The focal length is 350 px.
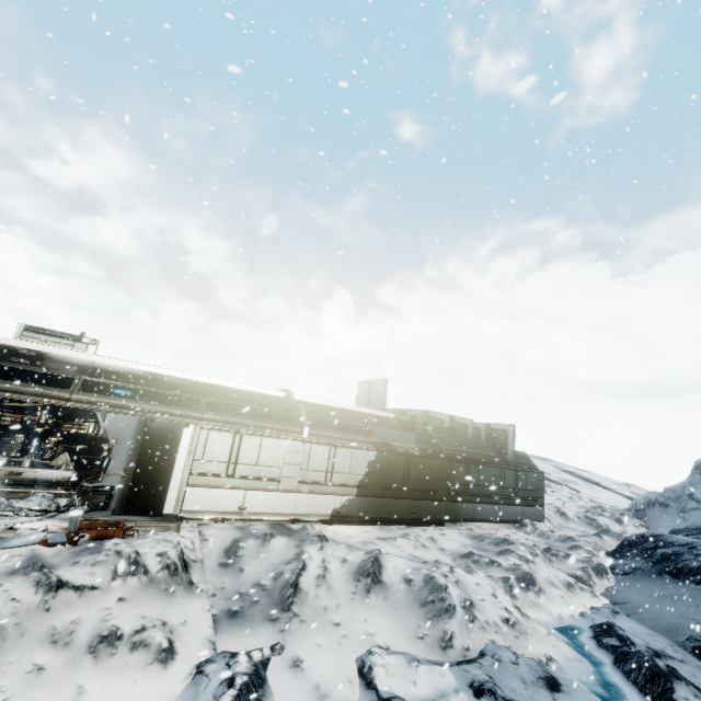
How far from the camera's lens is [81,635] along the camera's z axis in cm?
571

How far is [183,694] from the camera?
5398 millimetres

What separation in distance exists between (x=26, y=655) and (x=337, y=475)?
29.9ft

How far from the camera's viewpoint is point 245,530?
10.8 m

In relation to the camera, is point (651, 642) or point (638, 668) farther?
point (651, 642)

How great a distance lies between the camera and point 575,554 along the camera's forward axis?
14289mm

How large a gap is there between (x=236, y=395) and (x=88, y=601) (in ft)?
27.4

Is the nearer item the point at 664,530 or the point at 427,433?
the point at 427,433

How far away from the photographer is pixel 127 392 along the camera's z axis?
16.6 metres

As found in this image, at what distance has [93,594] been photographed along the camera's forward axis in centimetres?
642

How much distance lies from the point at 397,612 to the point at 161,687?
4934 millimetres

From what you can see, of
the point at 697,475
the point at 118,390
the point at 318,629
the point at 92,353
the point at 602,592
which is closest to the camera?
the point at 318,629

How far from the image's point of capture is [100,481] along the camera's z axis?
943cm

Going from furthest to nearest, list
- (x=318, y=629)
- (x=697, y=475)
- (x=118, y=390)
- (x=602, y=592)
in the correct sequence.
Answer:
(x=697, y=475), (x=118, y=390), (x=602, y=592), (x=318, y=629)

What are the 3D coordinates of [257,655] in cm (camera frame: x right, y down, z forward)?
(-165, 545, 627)

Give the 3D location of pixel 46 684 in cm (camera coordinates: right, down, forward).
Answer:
(-436, 479, 503)

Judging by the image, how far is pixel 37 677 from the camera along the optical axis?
16.6ft

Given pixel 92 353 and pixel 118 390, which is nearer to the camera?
pixel 92 353

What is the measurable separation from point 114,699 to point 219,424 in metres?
7.20

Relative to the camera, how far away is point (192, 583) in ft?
25.5

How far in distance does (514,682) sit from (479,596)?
98.0 inches

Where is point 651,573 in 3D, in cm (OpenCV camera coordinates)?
(1161, 861, 1353)

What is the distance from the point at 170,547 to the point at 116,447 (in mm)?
3389
